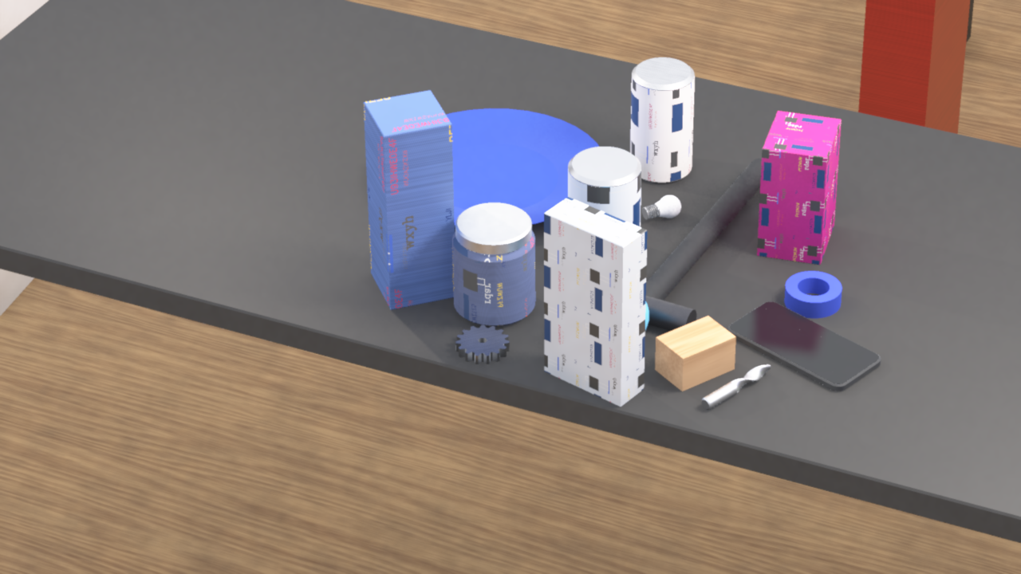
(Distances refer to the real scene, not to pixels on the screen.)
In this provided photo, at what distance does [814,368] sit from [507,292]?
0.31 metres

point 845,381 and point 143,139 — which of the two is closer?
point 845,381

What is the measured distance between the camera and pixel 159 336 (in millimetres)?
3977

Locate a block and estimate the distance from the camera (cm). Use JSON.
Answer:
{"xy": [695, 353], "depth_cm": 269.7}

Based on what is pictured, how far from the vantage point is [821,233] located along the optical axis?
112.91 inches

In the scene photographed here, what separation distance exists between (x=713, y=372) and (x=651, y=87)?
14.68 inches

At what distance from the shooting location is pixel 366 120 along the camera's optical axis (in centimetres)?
277.3

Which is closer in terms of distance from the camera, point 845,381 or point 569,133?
point 845,381

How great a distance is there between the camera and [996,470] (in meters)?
2.61

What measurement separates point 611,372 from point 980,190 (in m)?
0.55

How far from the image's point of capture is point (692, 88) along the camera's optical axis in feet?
9.76

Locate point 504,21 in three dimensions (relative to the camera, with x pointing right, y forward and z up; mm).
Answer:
(-10, 4721, 443)

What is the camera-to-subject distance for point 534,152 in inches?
120.81

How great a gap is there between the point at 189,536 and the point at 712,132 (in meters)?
0.94

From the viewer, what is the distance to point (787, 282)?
2.83 metres

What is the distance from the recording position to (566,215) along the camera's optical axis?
263.4 cm

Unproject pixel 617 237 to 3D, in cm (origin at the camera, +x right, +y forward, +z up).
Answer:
(9.9, 260.3, 4.6)

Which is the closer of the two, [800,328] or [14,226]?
[800,328]
